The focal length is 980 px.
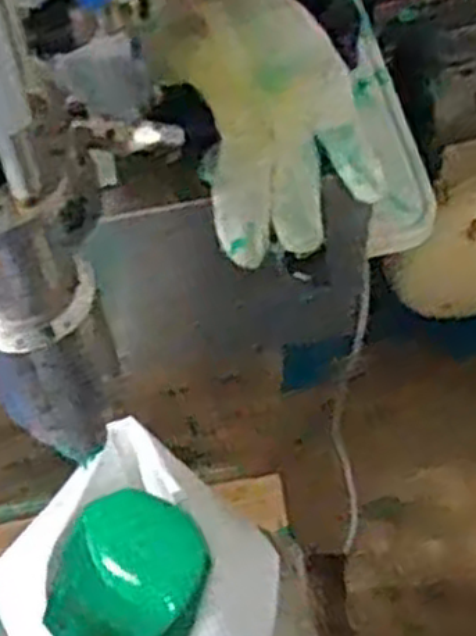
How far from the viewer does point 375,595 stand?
1282 millimetres

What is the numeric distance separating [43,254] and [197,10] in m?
0.25

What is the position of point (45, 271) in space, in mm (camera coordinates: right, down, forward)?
(-57, -13, 289)

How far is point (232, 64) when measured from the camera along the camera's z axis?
1.568 ft

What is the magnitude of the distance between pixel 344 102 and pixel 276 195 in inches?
2.33

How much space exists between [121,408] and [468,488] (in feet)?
1.99

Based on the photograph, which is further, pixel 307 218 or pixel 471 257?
pixel 471 257

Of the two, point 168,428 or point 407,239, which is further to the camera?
point 168,428

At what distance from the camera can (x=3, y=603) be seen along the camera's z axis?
0.55m

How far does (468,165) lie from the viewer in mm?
1321

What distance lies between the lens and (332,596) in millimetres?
1258

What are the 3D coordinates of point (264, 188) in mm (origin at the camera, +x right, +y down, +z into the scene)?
(12, -62, 487)

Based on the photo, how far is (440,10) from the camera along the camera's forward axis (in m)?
1.18

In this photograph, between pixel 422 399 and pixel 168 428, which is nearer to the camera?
pixel 168 428

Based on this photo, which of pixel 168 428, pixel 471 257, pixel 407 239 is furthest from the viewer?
pixel 471 257

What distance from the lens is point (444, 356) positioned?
1.42m

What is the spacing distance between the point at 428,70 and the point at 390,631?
696mm

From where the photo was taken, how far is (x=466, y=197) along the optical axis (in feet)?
4.39

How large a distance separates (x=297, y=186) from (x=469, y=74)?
770 millimetres

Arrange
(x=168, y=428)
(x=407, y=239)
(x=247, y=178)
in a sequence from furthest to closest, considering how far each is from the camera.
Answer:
(x=168, y=428) > (x=407, y=239) > (x=247, y=178)

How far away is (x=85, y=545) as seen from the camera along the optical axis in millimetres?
518

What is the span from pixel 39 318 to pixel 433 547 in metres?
1.09

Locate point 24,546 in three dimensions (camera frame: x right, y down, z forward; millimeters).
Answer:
(-127, 135, 566)
